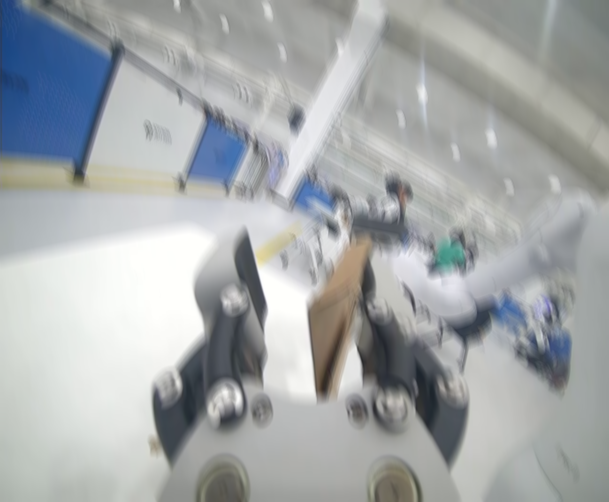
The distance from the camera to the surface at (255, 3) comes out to 174.8 in.
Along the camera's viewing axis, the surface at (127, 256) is 18.3 in out.
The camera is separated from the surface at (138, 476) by 7.8 in.
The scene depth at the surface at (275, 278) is 29.2 in.
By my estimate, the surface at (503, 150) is 193.7 in from the camera.
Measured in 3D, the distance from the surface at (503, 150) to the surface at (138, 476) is 276.0 in.
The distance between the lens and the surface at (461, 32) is 140.2 in.
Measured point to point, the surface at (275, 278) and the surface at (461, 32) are 216.6 in apart.
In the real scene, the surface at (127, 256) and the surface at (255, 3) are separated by 260.7 in, point to point.
